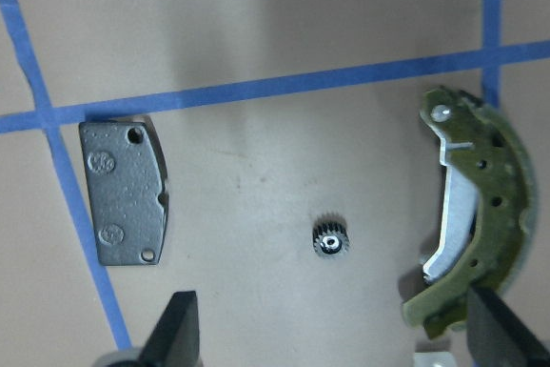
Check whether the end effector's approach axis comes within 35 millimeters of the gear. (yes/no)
Yes
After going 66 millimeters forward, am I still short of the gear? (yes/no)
Yes
